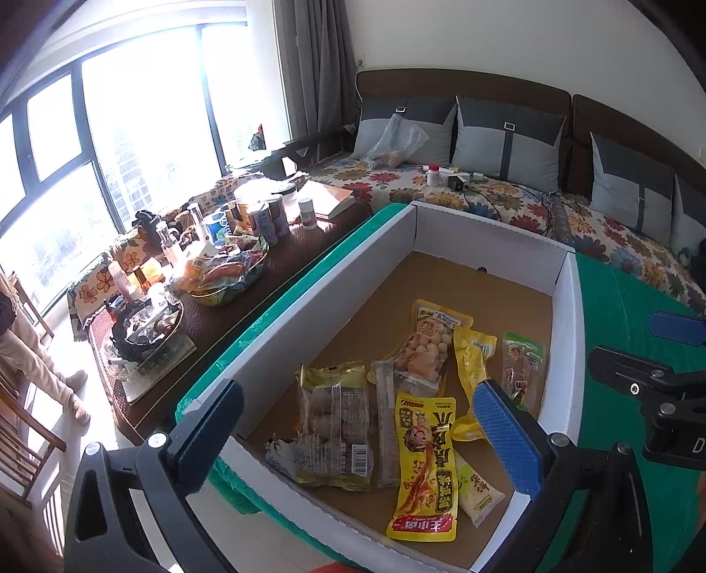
<question>I need to know which is nearer the camera, the long yellow cartoon packet @ (424, 459) or the white cardboard box @ (321, 285).
Options: the long yellow cartoon packet | the white cardboard box</question>
<answer>the long yellow cartoon packet</answer>
<question>Give the 3D distance separating the dark side table @ (234, 317) and the small pale sachet @ (477, 489).
Options: 0.539 meters | 1.003 meters</question>
<answer>0.539 meters</answer>
<question>The spot at (203, 430) closer than the dark crinkled bag @ (333, 423)?
Options: Yes | No</question>
<answer>Yes</answer>
<question>which one is more distant the small pale sachet @ (477, 489) or the floral sofa @ (508, 199)
Options: the small pale sachet | the floral sofa</question>
<answer>the floral sofa</answer>
<question>Quick one: depth of the green-topped packet @ (521, 366)?
Options: 0.218 meters | 0.153 meters | 0.311 meters</question>
<answer>0.311 meters</answer>
